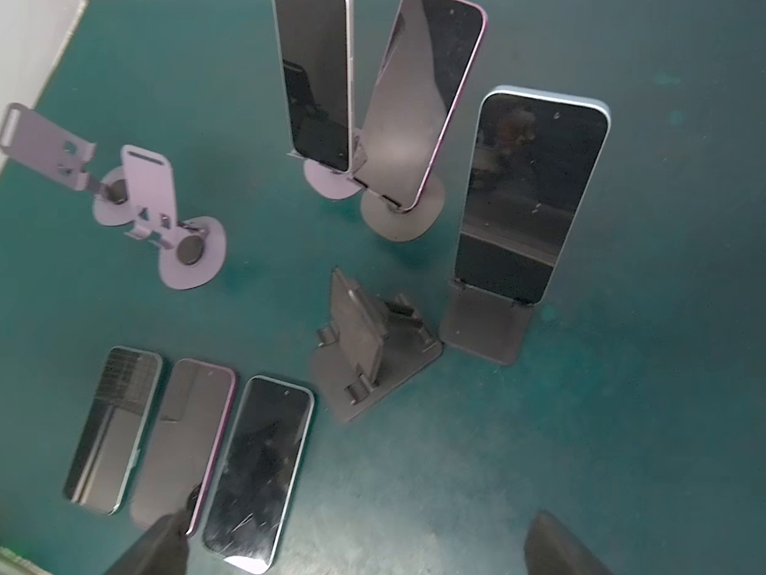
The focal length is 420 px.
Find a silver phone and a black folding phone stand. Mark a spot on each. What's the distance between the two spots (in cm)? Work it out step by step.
Silver phone: pixel (118, 414), depth ~ 42.8 cm
Black folding phone stand: pixel (378, 345), depth ~ 26.9 cm
Gap in the image plane ~ 27.3 cm
Depth gap = 42.8 - 26.9 = 15.9 cm
Straight-line distance = sqrt(gap in the image plane**2 + depth gap**2) = sqrt(27.3**2 + 15.9**2) = 31.6 cm
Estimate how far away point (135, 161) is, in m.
0.384
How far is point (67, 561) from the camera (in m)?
0.398
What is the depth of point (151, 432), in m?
0.420
